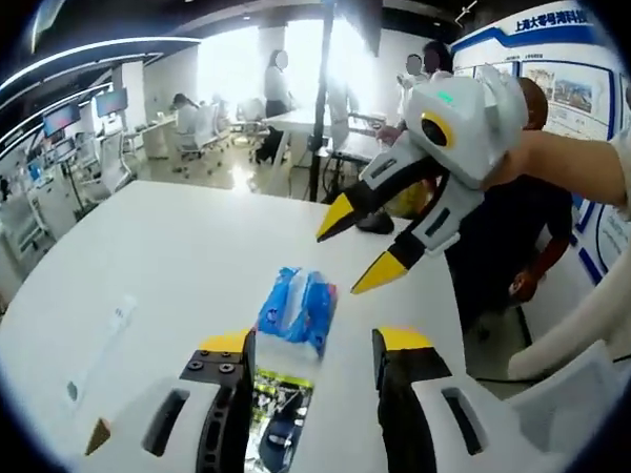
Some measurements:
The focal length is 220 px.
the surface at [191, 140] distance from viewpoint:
231 centimetres
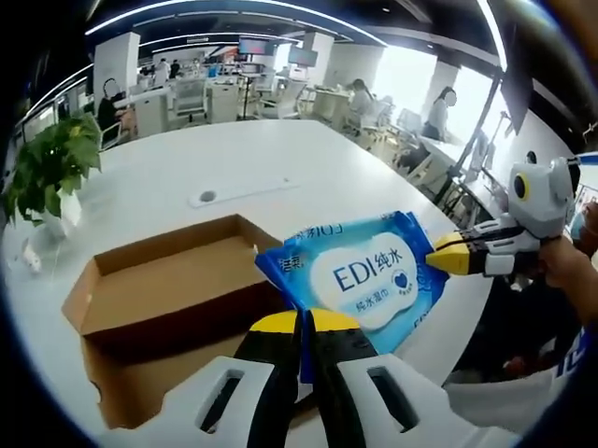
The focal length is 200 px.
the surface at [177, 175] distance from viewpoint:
46 centimetres
